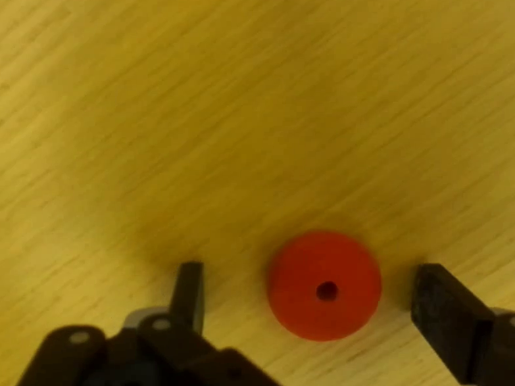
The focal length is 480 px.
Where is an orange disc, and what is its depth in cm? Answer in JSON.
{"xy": [323, 270], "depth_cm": 15.4}
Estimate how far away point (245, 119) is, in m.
0.15
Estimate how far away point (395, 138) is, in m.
0.15
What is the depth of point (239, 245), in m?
0.16
